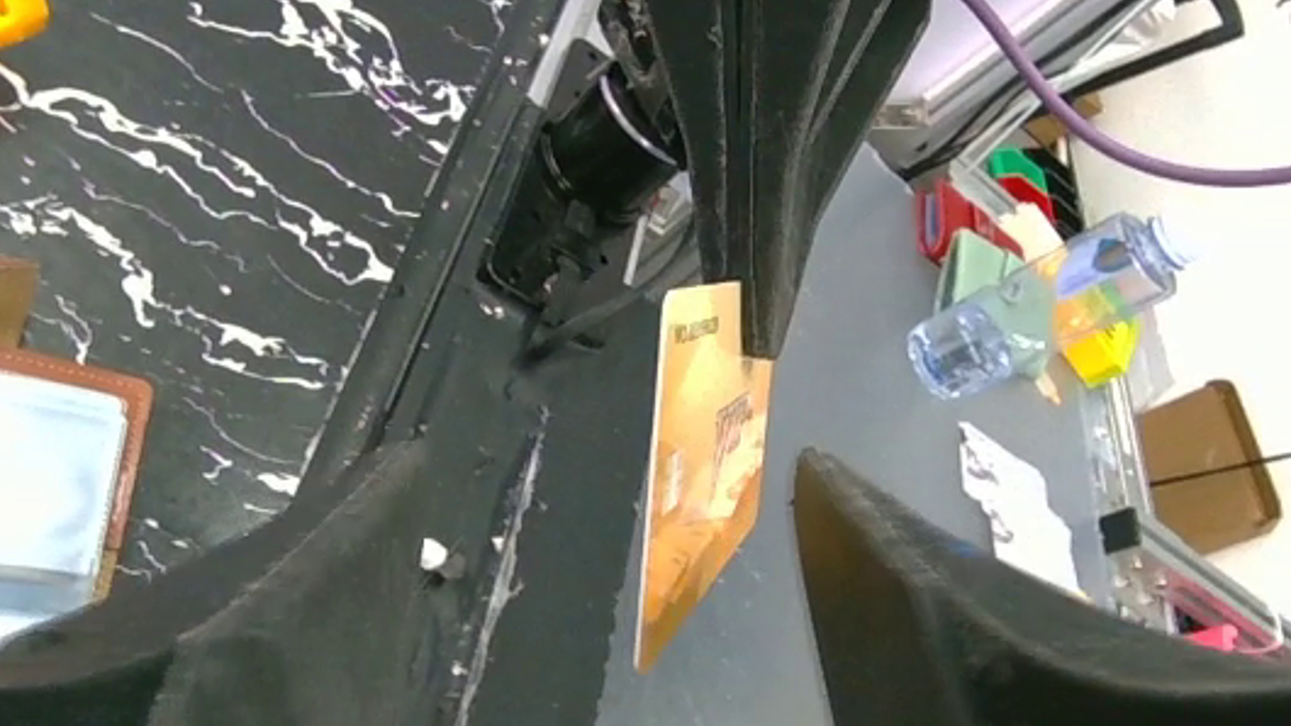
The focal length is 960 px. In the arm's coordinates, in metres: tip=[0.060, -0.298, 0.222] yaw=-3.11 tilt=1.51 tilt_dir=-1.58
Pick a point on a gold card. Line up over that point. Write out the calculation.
Gold card: at (712, 393)
Spot straight below the gripper: (608, 467)
Offset right in the image ≈ 0.010 m
Offset up in the image ≈ 0.011 m
Image right, in the arm's axes = (cos(yaw), sin(yaw)) = (cos(-3.11), sin(-3.11)) = (-1.000, -0.032)
Image up, in the arm's axes = (-sin(yaw), cos(yaw)) = (0.032, -1.000)
Move = offset right × image right + offset up × image up = 0.010 × (-1.000, -0.032) + 0.011 × (0.032, -1.000) = (-0.010, -0.011) m
New position = tip + move = (0.060, -0.298) + (-0.010, -0.011) = (0.050, -0.309) m
Length of the move = √((-0.010)² + (-0.011)²) = 0.015 m
Lined up already (within 0.02 m)? 0.015 < 0.02, so yes
